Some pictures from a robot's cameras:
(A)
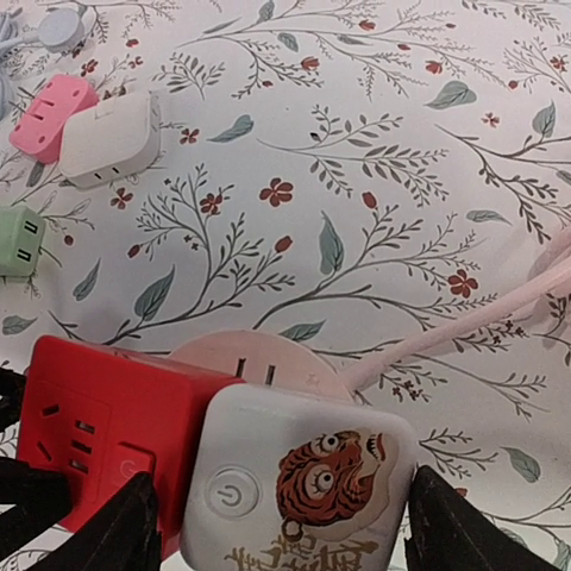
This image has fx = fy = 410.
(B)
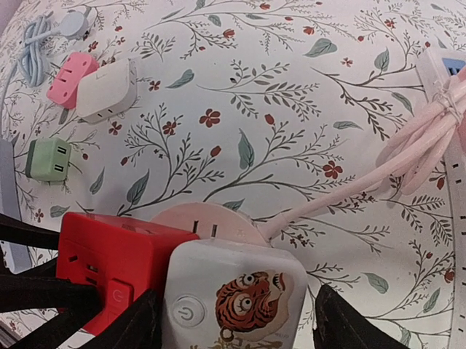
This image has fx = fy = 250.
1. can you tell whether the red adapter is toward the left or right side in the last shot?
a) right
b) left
b
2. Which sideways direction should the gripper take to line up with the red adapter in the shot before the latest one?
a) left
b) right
a
